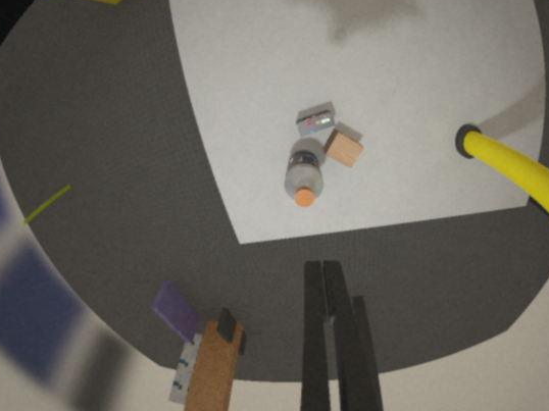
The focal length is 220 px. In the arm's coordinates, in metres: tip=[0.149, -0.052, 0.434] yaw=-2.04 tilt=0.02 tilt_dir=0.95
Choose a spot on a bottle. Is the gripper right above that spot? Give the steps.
Bottle: pixel (303, 177)
Going straight down, the gripper lands at: (305, 130)
Error right in the image ~ -0.005 m
Error up in the image ~ -0.065 m
Image right, in the arm's axes = (cos(yaw), sin(yaw)) = (cos(-2.04), sin(-2.04)) = (-0.452, -0.892)
Image up, in the arm's axes = (-sin(yaw), cos(yaw)) = (0.892, -0.452)
Move = error right * image right + error up * image up = -0.005 * (-0.452, -0.892) + (-0.065) * (0.892, -0.452) = (-0.056, 0.034) m
New position = tip + move = (0.149, -0.052) + (-0.056, 0.034) = (0.093, -0.018) m
Length of the move = sqrt((-0.056)**2 + 0.034**2) = 0.066 m
Lined up (within 0.02 m)? 0.066 >= 0.02, so no
